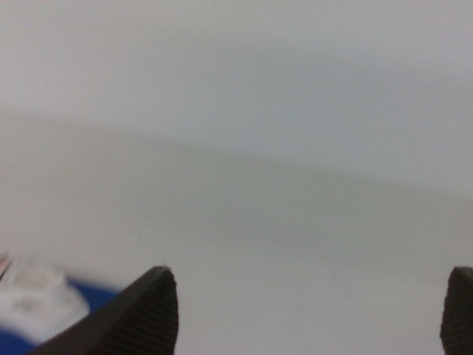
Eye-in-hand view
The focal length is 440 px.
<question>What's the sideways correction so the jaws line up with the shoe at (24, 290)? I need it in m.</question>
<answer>Left 0.231 metres</answer>
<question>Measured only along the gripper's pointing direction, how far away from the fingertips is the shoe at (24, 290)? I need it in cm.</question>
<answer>22.0 centimetres</answer>
